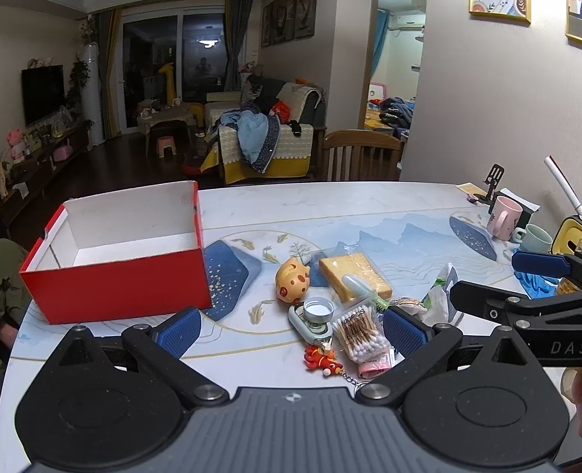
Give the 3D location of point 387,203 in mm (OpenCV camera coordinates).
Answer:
(246, -84, 691)

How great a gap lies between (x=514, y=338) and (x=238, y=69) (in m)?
5.093

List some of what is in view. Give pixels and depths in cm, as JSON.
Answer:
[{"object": "worktop", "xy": [333, 207], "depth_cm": 65.4}]

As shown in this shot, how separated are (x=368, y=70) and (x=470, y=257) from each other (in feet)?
6.674

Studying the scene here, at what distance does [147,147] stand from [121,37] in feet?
8.011

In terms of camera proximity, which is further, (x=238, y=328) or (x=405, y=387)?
(x=238, y=328)

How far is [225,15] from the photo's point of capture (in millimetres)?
3545

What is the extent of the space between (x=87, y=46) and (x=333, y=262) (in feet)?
16.226

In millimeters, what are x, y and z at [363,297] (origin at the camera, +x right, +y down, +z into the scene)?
(97, 82, 368)

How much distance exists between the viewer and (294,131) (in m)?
1.984

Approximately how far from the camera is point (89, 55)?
9.282ft

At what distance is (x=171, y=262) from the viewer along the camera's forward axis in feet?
1.042

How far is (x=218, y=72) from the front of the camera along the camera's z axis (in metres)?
4.174

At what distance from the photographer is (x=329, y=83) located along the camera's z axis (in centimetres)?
196.8

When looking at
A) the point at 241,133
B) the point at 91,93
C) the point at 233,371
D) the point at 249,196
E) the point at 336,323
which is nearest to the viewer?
the point at 233,371

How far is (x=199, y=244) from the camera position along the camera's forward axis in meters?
0.331

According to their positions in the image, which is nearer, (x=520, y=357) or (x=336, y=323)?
(x=520, y=357)

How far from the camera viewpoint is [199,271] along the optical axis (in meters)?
0.341
